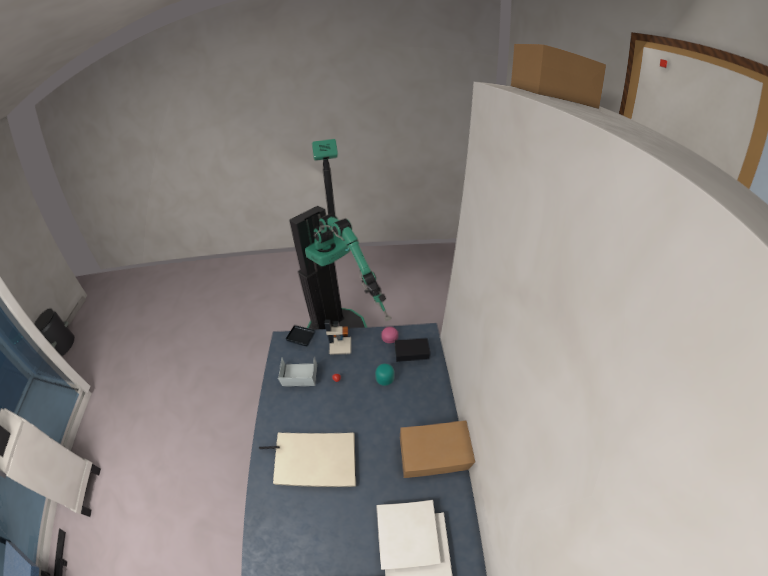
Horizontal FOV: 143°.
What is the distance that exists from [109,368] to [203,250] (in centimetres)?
214.5

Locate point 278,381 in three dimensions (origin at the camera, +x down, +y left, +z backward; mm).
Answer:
(549, 619, -1677)

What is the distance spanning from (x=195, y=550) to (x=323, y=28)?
4637 mm

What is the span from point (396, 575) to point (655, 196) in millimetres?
1497

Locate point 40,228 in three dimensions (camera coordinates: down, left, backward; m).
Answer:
(-0.846, 4.885, -2.316)

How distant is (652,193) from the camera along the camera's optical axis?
314 millimetres

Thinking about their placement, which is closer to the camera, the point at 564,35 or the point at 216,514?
the point at 564,35

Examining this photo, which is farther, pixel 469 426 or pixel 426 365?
pixel 426 365

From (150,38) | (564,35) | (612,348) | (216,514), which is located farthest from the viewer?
(150,38)

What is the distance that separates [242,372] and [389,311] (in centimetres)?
157.3

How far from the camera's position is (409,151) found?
10.705 feet

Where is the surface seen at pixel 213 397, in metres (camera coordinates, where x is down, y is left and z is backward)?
(0.984, 1.532, -2.350)

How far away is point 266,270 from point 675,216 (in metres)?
3.881

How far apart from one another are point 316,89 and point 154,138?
2.132 meters

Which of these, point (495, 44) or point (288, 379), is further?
point (495, 44)

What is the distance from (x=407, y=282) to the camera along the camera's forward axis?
345.7 cm

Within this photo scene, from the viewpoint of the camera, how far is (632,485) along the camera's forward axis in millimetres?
320

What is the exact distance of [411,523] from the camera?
1.054 meters

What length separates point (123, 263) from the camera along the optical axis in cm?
387.9

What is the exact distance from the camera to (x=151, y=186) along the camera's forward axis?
123.51 inches

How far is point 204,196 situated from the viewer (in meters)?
3.374

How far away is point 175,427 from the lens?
208.4 centimetres

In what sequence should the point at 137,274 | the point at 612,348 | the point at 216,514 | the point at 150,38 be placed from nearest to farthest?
1. the point at 612,348
2. the point at 216,514
3. the point at 150,38
4. the point at 137,274
